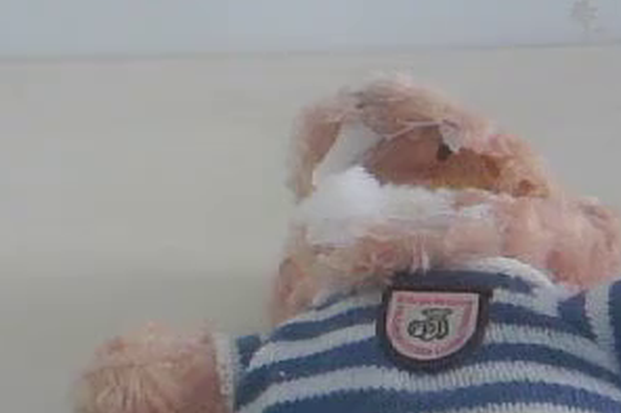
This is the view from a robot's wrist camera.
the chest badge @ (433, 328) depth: 29.0 cm
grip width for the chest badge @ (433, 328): 2.9 cm
